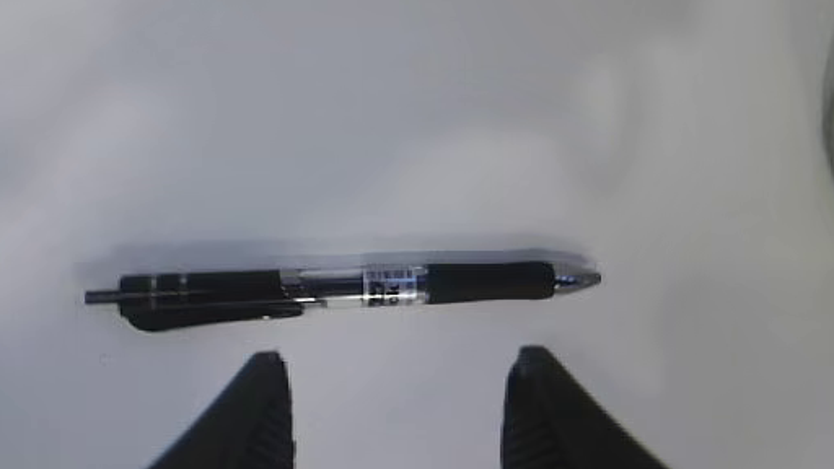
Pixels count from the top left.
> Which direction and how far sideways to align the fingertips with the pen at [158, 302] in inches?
Roughly 2.4 in to the left.
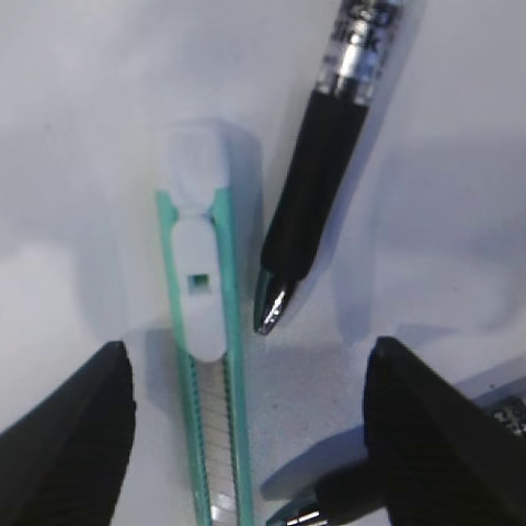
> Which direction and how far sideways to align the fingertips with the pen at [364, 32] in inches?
Roughly 0.9 in to the right.
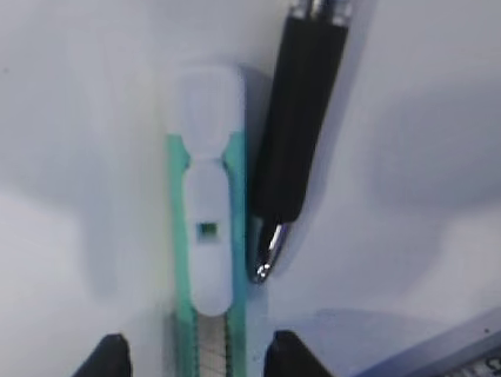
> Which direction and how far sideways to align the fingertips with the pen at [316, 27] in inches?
Roughly 0.9 in to the right.
